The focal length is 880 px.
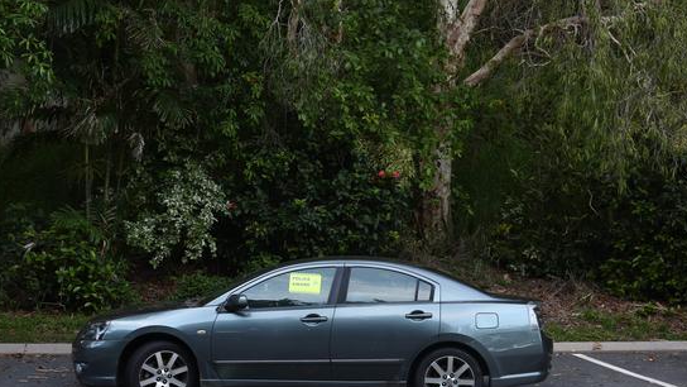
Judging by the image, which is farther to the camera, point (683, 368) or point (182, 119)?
point (182, 119)

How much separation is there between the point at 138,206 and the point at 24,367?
3.89m

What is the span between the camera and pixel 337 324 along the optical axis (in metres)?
7.65

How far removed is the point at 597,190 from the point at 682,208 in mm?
1375

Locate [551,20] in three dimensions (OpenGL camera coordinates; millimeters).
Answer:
(2998, 2489, -12819)

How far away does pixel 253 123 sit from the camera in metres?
12.3

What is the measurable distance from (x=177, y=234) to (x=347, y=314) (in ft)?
18.6

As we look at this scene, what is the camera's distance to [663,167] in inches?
508

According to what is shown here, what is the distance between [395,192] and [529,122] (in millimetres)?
3156

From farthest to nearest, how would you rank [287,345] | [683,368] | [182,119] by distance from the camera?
[182,119]
[683,368]
[287,345]

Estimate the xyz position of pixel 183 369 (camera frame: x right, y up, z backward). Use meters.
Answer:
(-1.39, -1.53, -7.67)

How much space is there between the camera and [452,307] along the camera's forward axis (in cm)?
774

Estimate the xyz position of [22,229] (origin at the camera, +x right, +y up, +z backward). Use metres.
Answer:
(-4.45, -0.50, -12.17)

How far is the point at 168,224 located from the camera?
12.8 meters

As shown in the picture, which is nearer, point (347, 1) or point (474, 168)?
point (347, 1)

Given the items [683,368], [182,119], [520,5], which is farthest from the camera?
[520,5]

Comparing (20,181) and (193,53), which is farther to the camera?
(20,181)

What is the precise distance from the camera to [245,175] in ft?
42.3

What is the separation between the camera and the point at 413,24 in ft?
43.6

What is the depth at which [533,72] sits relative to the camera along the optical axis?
1348 cm

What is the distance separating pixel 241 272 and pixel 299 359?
5.92 metres

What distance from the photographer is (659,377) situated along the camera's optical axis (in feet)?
32.0

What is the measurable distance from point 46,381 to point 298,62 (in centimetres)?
487
